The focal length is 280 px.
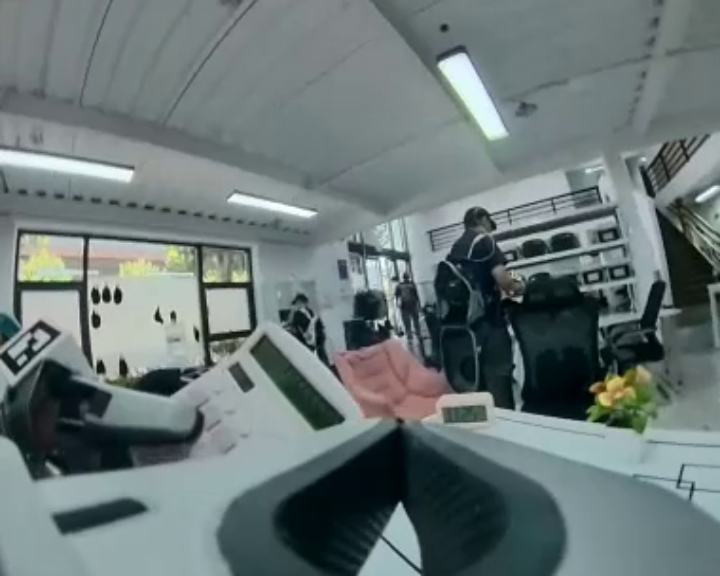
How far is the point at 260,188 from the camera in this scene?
3440 mm

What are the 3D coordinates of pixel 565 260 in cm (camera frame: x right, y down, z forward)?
(233.2, -31.6, 275.2)

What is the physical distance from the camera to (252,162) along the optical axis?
9.389 feet

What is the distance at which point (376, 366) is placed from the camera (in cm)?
220.8

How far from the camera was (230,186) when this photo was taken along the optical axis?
3412 mm

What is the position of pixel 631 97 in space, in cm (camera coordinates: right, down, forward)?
(271.4, -200.9, 181.4)

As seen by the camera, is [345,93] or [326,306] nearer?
[345,93]

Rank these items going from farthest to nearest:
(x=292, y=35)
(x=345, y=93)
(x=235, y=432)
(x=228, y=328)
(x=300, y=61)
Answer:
(x=228, y=328) → (x=345, y=93) → (x=300, y=61) → (x=292, y=35) → (x=235, y=432)

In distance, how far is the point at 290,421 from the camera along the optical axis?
170 mm

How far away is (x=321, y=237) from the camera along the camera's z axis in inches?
199.41

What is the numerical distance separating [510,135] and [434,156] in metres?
0.92

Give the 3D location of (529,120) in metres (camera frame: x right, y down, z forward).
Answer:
(1.739, -1.803, 2.435)

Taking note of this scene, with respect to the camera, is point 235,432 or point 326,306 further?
point 326,306

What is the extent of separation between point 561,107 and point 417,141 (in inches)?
61.82

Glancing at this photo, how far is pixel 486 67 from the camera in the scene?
1.79 metres

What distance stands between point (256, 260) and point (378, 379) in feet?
11.43

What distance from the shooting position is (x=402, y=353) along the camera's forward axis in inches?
89.35

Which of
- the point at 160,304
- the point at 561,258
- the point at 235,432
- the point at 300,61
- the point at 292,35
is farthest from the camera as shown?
the point at 160,304

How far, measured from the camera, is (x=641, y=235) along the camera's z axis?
2.30 meters

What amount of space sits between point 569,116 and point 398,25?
2210 mm

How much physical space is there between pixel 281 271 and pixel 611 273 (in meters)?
4.78

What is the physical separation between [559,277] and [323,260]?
4240mm

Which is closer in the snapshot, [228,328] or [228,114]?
[228,114]
